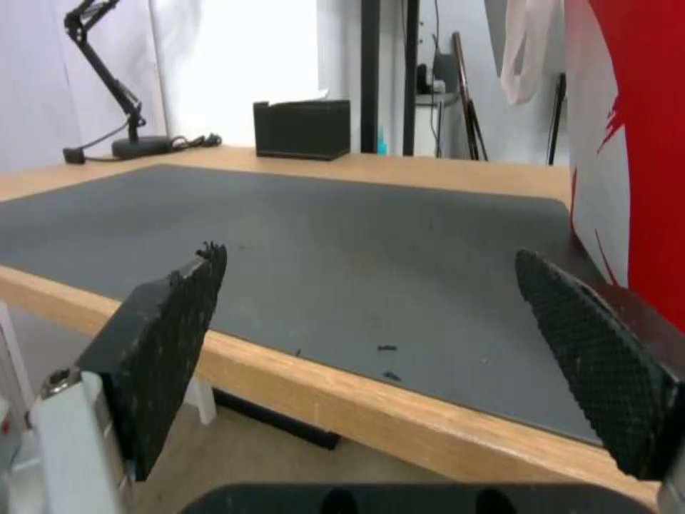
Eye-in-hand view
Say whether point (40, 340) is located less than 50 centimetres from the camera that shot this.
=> No
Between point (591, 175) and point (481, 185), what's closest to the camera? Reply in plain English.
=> The nearer one is point (591, 175).
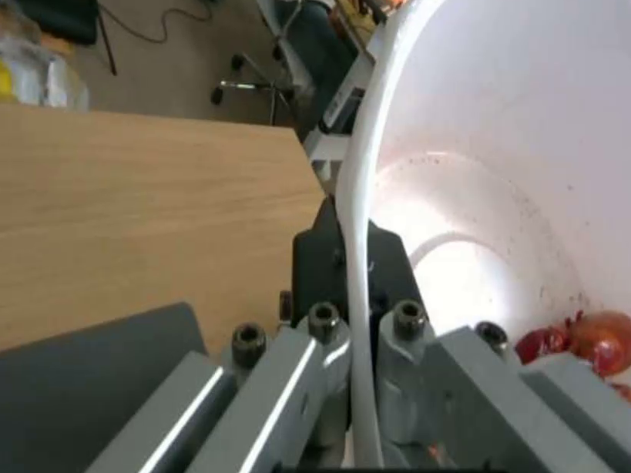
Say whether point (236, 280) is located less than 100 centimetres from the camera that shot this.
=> Yes
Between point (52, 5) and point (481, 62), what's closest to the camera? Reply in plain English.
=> The nearer one is point (481, 62).
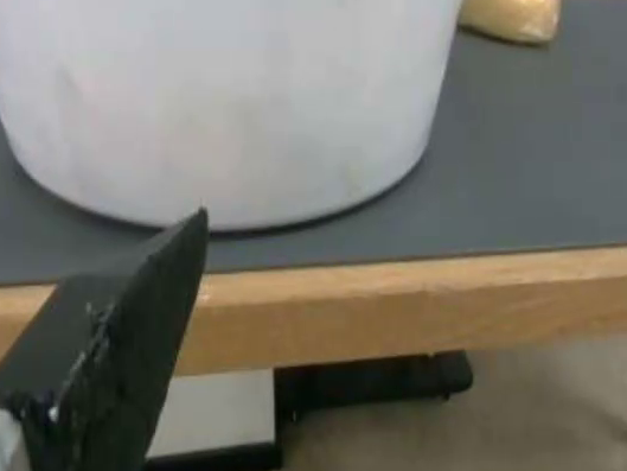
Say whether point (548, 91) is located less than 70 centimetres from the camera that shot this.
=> Yes
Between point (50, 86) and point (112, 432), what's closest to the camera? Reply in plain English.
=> The nearer one is point (112, 432).
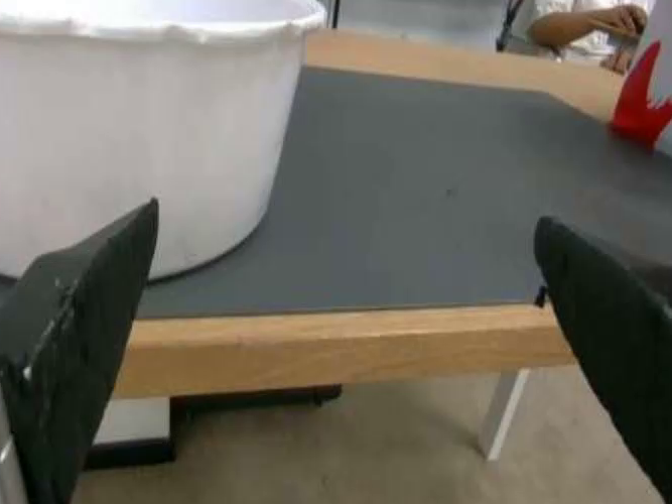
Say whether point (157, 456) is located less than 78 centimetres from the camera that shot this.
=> No
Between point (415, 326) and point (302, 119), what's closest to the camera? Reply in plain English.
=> The nearer one is point (415, 326).
